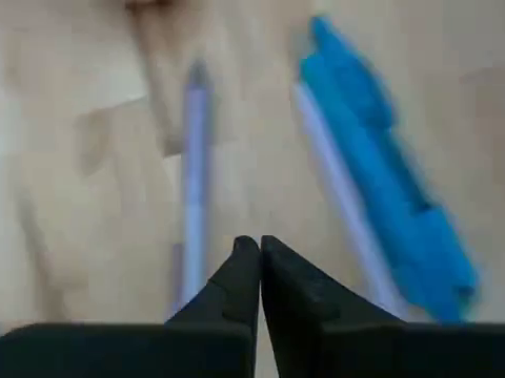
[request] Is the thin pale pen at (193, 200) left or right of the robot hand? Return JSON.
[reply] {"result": "left"}
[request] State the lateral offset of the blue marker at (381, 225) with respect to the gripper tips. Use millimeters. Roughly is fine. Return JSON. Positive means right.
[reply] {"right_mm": 55}
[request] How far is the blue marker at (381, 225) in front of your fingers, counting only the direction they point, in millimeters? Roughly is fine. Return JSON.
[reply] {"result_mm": 33}
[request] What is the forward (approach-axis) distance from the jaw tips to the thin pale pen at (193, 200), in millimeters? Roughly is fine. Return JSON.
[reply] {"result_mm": 50}
